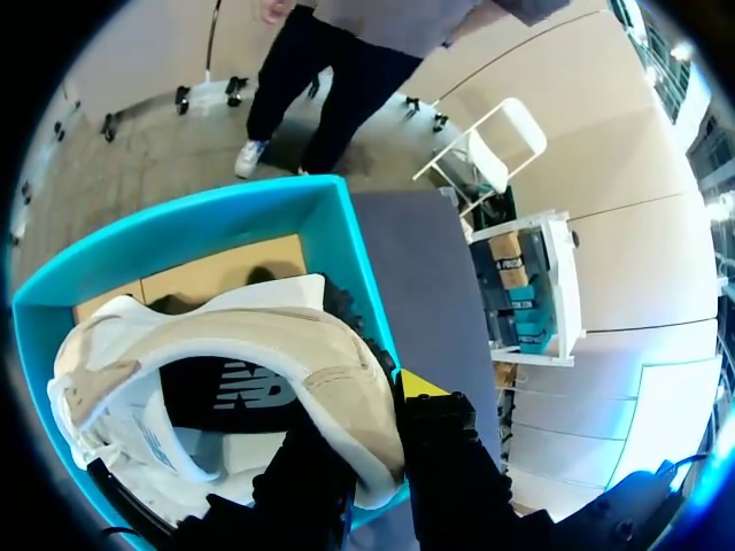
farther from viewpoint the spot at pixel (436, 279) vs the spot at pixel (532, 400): the spot at pixel (532, 400)
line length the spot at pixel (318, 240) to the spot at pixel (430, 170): 1.592 m
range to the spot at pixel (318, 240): 0.225 m
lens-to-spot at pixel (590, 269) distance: 1.199 m
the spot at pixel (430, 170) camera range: 1.570 m
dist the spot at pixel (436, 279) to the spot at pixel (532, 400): 1.860 m
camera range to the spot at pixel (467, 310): 0.444 m
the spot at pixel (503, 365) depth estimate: 1.391 m
